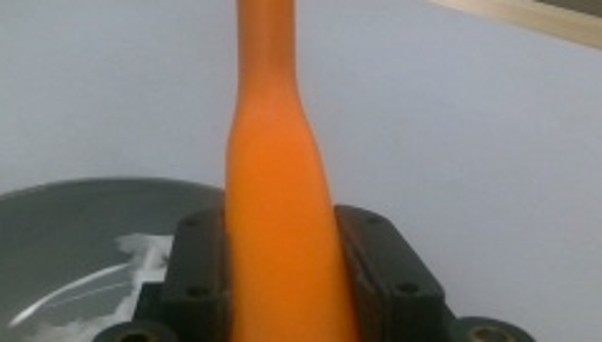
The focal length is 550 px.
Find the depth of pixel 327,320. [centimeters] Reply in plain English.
Pixel 327,320 sits 8.6 cm from the camera.
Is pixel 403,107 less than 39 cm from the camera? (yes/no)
yes
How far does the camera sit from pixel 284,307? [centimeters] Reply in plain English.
Seen from the camera, pixel 284,307 lies at a depth of 8.6 cm.
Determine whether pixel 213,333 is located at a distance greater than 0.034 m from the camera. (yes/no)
yes
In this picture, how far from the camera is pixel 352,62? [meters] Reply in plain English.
Looking through the camera, pixel 352,62 is about 0.324 m away.
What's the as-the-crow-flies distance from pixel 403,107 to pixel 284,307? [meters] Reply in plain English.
Straight-line distance, pixel 403,107 to pixel 284,307: 0.215 m.
